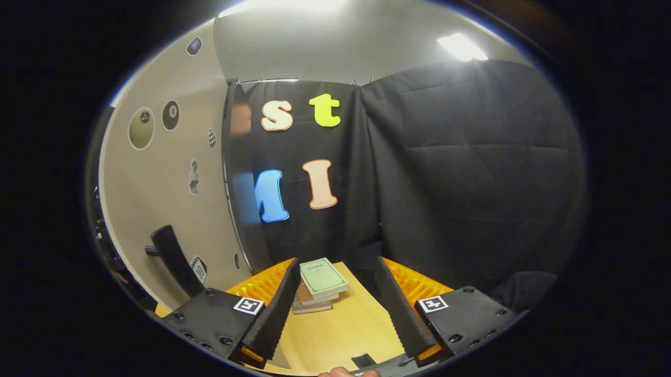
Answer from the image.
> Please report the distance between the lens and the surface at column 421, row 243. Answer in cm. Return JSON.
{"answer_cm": 74.3}
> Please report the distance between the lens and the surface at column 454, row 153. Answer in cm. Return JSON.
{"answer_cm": 58.9}
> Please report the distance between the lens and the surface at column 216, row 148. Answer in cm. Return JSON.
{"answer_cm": 28.1}
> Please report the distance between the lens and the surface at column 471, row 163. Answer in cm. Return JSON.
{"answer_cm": 53.2}
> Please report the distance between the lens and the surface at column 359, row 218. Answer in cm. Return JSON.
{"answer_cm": 98.7}
